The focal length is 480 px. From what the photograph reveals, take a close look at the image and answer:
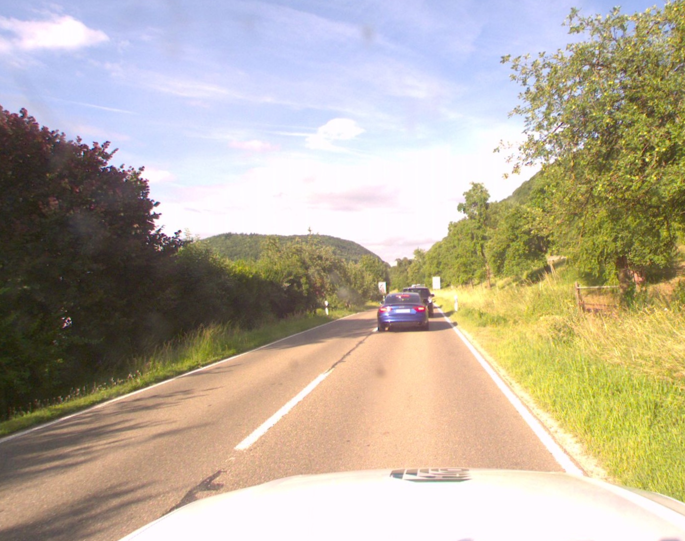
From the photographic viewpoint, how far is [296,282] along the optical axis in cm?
3321

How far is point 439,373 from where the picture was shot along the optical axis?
845 cm

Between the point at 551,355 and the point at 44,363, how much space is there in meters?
11.2

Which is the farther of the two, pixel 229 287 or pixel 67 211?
pixel 229 287

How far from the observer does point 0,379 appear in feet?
42.2

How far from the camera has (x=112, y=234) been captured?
45.0 feet

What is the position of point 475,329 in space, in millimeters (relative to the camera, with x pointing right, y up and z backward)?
(4523, -1952, -15677)

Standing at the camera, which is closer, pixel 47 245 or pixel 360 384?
pixel 360 384

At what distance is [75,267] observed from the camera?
13281 millimetres

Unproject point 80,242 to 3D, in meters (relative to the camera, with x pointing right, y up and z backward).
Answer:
(-6.34, 0.67, -13.45)

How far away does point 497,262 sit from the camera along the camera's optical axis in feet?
120

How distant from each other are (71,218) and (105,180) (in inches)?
55.9

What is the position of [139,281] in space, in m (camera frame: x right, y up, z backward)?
(-5.92, -0.36, -15.89)

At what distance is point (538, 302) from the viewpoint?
1797 cm

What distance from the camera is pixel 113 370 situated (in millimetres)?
13939

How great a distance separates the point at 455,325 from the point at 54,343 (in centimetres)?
1271

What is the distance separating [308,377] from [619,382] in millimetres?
5008

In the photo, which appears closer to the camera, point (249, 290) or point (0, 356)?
point (0, 356)

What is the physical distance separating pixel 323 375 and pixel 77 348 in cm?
967

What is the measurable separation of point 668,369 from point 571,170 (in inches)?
135

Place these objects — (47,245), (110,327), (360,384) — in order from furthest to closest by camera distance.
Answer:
(110,327), (47,245), (360,384)

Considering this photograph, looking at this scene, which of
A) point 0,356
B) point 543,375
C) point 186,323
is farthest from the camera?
point 186,323

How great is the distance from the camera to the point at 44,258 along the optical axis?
1242 cm
